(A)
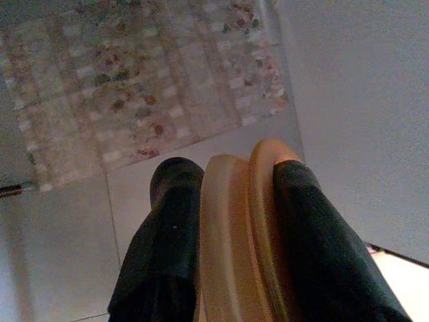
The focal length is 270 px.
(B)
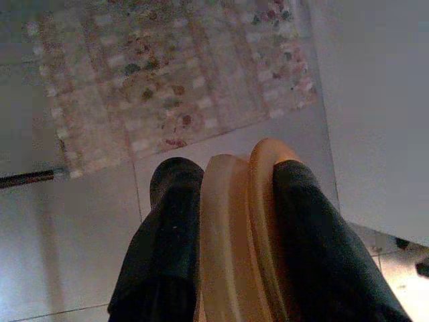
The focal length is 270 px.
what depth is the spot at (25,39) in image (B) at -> Around 64.4 cm.
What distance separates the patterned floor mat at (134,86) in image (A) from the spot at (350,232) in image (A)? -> Around 67.3 cm.
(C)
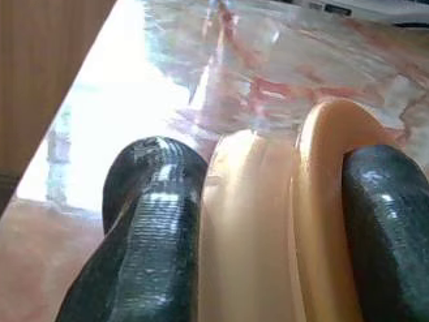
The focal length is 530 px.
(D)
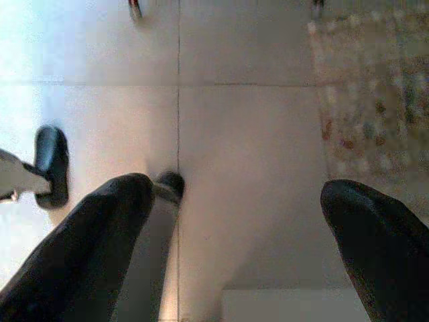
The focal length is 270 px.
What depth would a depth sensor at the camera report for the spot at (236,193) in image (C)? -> Around 8.4 cm.
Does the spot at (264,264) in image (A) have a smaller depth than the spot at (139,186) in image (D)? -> Yep.
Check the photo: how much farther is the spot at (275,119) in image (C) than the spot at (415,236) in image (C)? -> Around 39.1 cm.
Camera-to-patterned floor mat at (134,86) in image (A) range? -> Around 66.0 cm.
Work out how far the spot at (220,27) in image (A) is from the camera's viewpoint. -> Around 69.6 cm.
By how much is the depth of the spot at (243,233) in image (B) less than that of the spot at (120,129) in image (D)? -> 56.3 cm.
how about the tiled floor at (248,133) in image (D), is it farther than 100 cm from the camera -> Nope.
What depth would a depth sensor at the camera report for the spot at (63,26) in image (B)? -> Around 64.9 cm.
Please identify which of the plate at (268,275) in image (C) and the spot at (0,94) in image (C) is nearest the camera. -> The plate at (268,275) in image (C).
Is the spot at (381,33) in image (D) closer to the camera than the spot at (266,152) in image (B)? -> Nope.
